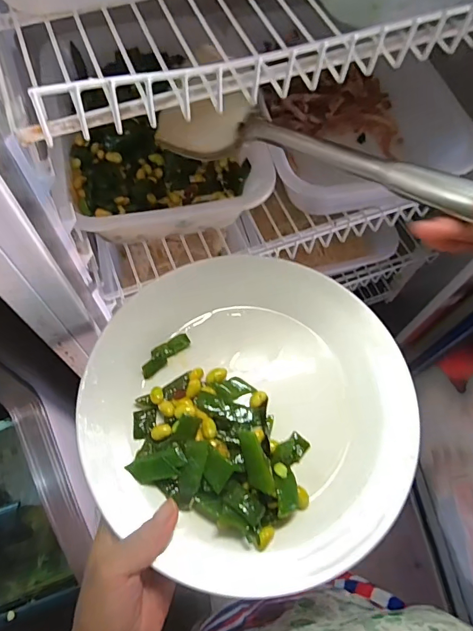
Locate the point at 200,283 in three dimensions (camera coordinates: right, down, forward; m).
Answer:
(-0.034, -0.027, 0.362)

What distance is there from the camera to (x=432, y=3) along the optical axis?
0.285 meters

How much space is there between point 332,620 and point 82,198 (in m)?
0.443

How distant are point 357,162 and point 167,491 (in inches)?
11.03

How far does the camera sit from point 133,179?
0.465 meters

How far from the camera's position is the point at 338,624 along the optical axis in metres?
0.320

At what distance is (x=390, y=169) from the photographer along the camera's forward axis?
317 mm

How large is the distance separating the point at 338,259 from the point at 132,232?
0.347 meters

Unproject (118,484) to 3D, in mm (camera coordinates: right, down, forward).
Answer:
(-86, 120, 293)

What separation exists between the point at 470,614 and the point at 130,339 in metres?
0.947

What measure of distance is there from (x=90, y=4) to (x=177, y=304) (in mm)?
222

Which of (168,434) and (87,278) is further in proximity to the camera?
(87,278)

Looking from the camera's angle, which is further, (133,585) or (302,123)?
(302,123)

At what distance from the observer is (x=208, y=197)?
47.3 cm

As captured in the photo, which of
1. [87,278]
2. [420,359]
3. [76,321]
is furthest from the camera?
[420,359]

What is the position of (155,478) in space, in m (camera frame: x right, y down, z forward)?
(-0.060, 0.119, 0.300)

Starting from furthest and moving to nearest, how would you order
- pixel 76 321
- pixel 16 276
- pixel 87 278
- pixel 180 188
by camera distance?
pixel 180 188, pixel 87 278, pixel 76 321, pixel 16 276

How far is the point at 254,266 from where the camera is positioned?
0.366 metres

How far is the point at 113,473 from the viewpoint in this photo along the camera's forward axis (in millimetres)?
296

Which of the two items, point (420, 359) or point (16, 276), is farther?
point (420, 359)

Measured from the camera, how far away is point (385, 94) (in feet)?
1.825

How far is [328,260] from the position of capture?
2.136 feet

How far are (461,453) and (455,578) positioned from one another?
29.7 centimetres
